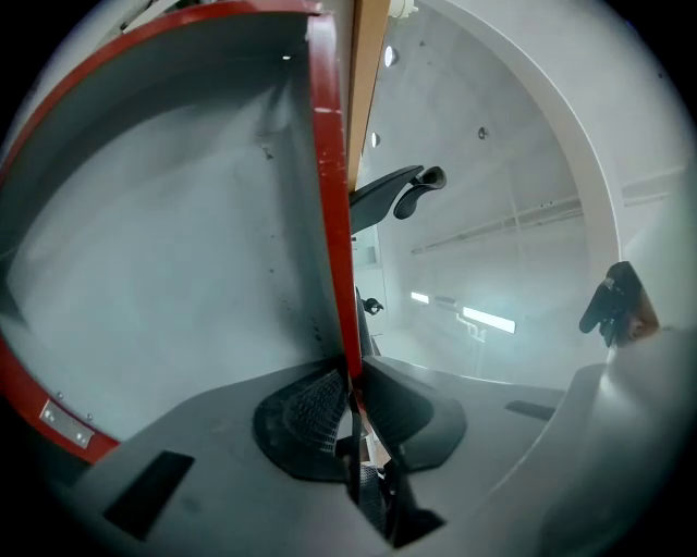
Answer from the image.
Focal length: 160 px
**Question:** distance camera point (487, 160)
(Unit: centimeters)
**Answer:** Around 209.1 centimeters.

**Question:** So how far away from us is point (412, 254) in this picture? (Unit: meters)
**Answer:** Around 5.901 meters.

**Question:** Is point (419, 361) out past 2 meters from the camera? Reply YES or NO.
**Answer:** YES.

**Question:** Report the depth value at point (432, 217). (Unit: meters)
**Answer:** Around 4.332 meters.

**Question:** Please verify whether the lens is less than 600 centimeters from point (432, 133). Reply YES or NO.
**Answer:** YES.

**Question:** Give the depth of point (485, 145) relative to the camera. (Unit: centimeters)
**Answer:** Around 199.6 centimeters.

